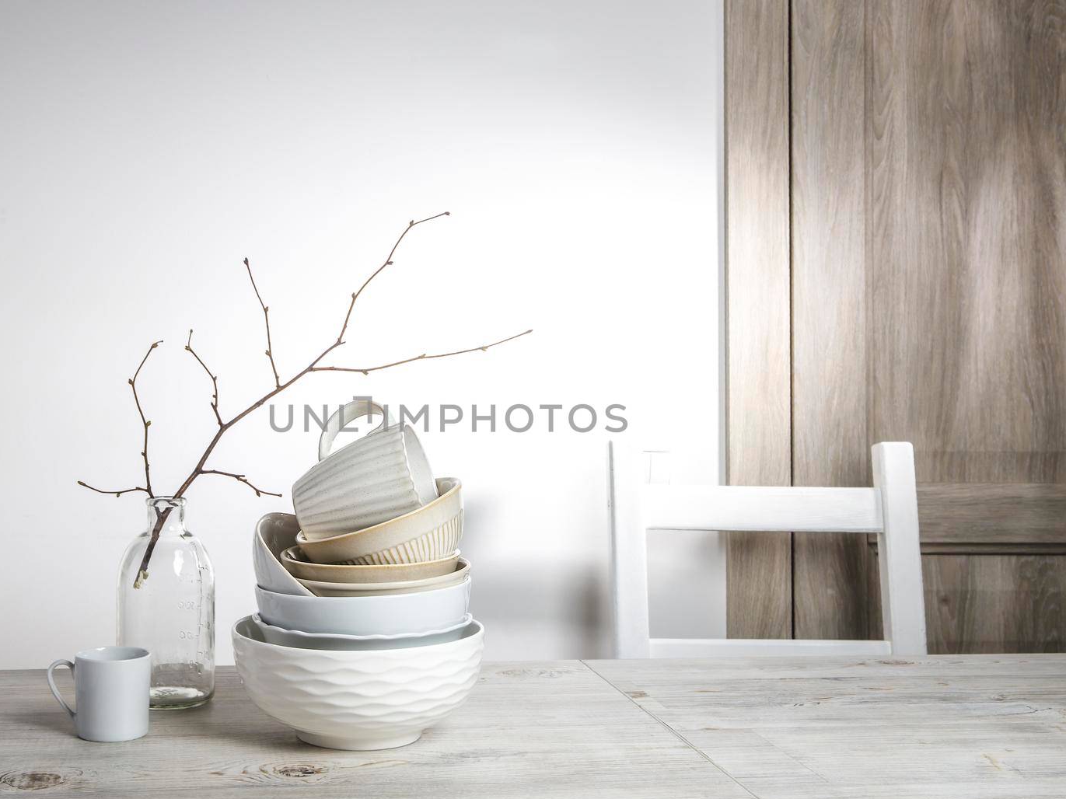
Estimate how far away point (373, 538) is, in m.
0.749
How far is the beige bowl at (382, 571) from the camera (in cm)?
74.9
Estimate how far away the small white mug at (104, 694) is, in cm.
76.9
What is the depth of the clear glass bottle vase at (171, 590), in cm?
89.0
